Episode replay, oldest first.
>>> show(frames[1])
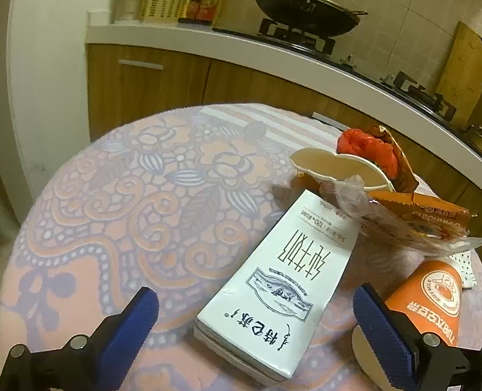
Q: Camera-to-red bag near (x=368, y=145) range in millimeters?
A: The camera sees the red bag near (x=368, y=145) at a depth of 257 mm.
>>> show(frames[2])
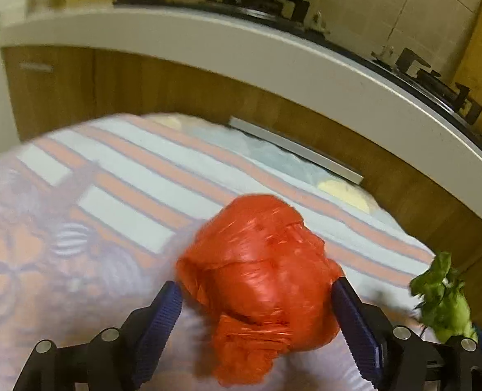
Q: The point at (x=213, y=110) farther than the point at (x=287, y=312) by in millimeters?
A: The depth gap between the point at (x=287, y=312) and the farther point at (x=213, y=110) is 165 mm.
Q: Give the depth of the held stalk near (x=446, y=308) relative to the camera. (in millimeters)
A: The range from the camera to the held stalk near (x=446, y=308) is 93 mm.
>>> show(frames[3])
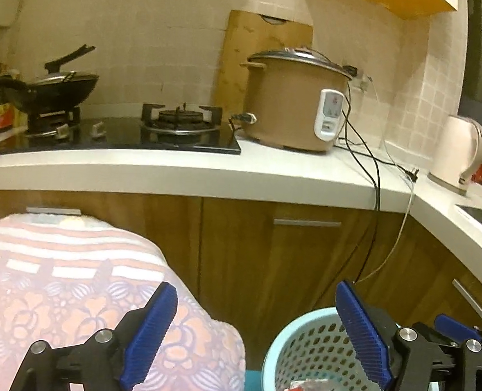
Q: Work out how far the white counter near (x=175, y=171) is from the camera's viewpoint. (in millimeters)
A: The z-distance from the camera to the white counter near (x=175, y=171) is 386 mm.
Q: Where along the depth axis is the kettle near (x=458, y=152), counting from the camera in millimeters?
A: The distance between the camera and the kettle near (x=458, y=152) comes out to 544 mm.
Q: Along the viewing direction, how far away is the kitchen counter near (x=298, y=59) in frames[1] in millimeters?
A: The camera sees the kitchen counter near (x=298, y=59) in frames[1] at a depth of 386 mm.
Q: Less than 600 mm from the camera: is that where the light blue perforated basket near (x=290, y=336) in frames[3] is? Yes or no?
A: yes
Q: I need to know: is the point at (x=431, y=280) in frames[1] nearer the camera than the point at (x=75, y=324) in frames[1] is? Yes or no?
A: no
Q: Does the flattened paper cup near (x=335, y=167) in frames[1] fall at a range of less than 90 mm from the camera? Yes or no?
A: no
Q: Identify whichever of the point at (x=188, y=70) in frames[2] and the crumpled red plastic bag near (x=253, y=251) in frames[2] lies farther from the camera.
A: Ranking the point at (x=188, y=70) in frames[2] and the crumpled red plastic bag near (x=253, y=251) in frames[2] by depth, the farther comes out as the point at (x=188, y=70) in frames[2].
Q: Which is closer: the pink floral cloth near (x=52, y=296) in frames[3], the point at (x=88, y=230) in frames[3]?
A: The pink floral cloth near (x=52, y=296) in frames[3] and the point at (x=88, y=230) in frames[3] differ in depth, and the closer of them is the pink floral cloth near (x=52, y=296) in frames[3].
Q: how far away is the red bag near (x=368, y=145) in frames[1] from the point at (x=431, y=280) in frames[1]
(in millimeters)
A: The vector from the point at (x=431, y=280) in frames[1] to the red bag near (x=368, y=145) in frames[1] has a length of 167 mm.
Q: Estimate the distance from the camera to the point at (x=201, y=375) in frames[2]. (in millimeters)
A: The point at (x=201, y=375) in frames[2] lies at roughly 98 mm from the camera.
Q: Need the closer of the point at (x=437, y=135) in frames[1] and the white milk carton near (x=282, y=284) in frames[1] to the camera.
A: Of the white milk carton near (x=282, y=284) in frames[1] and the point at (x=437, y=135) in frames[1], the one nearer the lens is the white milk carton near (x=282, y=284) in frames[1].
